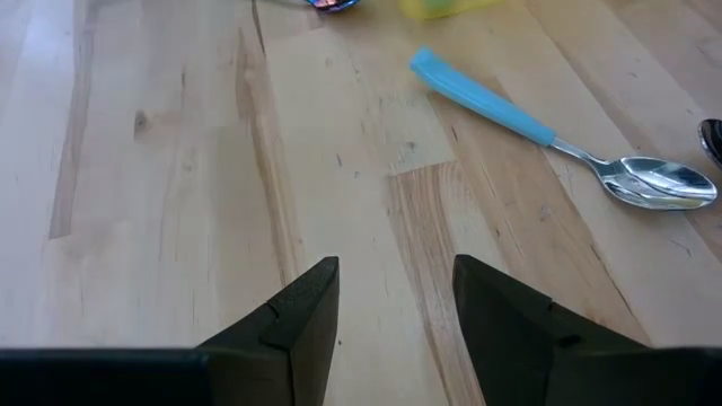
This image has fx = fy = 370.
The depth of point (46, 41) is 27 cm.
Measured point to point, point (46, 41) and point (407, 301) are 32 cm apart.
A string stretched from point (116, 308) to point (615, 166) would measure 25 cm.
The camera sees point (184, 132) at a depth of 22 cm.
